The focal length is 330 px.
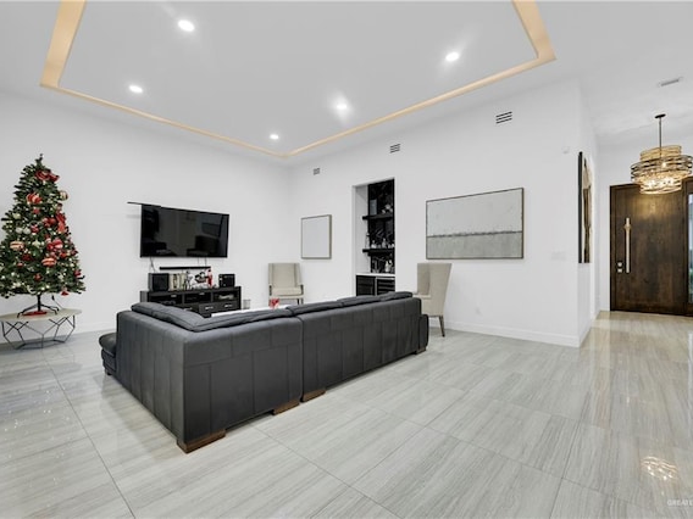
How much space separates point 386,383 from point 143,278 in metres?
4.66

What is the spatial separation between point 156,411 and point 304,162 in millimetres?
6225

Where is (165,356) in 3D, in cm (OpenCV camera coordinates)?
(-113, 60, 203)

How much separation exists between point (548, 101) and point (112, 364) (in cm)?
577

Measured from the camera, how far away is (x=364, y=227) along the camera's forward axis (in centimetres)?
684

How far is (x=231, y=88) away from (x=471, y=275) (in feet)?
14.1

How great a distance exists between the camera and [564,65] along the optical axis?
3811 millimetres

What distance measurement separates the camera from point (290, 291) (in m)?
6.90

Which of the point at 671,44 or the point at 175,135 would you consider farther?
the point at 175,135

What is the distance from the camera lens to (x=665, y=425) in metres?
2.16

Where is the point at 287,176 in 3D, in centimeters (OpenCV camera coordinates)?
(-143, -203, 791)

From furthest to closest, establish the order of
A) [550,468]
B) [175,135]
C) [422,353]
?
[175,135], [422,353], [550,468]

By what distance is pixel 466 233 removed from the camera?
4.95m

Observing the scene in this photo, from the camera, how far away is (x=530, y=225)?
4437 millimetres

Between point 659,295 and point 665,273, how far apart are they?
442mm

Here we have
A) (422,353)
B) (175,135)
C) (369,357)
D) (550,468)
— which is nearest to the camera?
(550,468)

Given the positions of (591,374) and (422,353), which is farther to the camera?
(422,353)

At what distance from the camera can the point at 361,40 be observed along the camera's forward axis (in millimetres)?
3381

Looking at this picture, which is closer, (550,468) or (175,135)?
(550,468)

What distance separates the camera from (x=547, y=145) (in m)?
4.29

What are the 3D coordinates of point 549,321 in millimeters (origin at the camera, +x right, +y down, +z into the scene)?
(2653, 805, 4258)

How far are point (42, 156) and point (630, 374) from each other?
286 inches

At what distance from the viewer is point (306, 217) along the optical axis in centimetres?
745
